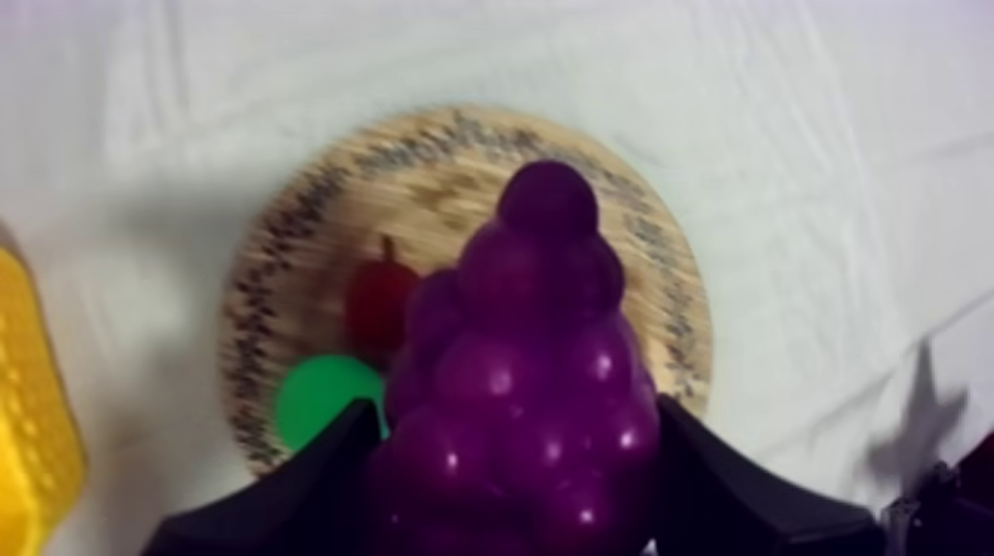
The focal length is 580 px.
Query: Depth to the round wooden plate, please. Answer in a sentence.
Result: The image puts the round wooden plate at a depth of 34.8 cm.
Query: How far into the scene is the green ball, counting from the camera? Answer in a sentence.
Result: Along the camera's viewing axis, the green ball is 29.2 cm out.
